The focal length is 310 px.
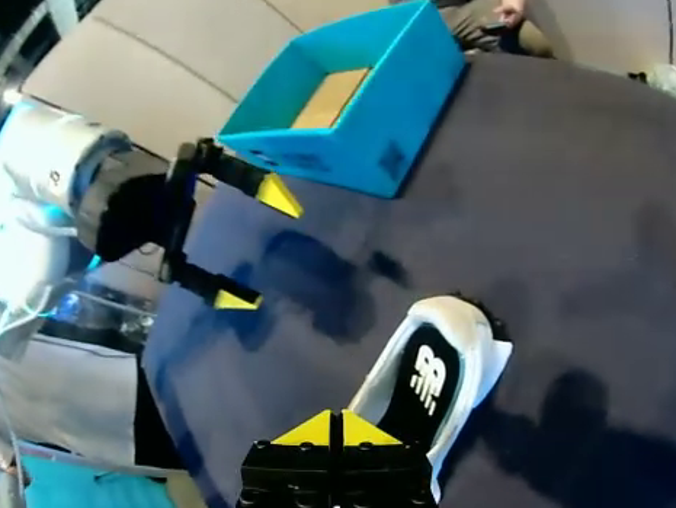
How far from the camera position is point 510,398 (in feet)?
0.763

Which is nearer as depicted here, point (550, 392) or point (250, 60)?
point (550, 392)

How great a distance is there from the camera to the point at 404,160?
395mm

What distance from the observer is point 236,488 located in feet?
1.240

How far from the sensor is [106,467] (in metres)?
0.522

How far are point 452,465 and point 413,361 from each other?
129 mm

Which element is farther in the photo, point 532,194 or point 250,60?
point 250,60

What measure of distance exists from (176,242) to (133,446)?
0.771 m

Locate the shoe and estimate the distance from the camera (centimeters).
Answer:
(433, 380), 22.1 centimeters

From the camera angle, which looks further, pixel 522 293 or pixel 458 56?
pixel 458 56

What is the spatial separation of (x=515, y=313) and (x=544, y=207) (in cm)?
12.4

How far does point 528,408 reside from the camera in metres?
0.218

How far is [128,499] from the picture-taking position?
1331mm

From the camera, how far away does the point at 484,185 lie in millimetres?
334

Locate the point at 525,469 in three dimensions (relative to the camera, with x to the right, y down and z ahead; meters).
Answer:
(0.178, 0.192, 0.192)

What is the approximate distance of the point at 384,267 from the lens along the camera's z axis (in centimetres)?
37.7

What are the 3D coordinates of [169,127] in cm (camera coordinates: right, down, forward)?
(-102.4, -82.2, 157.9)

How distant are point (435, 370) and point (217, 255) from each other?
564mm
